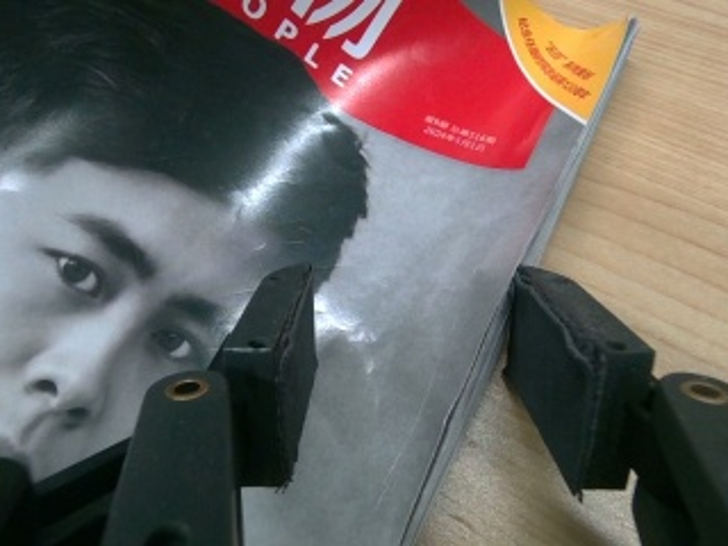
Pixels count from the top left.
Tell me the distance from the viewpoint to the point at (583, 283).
11.9 centimeters
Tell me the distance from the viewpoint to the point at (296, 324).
7.6 centimeters
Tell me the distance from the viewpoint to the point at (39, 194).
12.3 centimeters
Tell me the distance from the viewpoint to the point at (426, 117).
12.9 centimeters
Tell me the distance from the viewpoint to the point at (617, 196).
12.9 centimeters
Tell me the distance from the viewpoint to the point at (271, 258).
10.7 centimeters
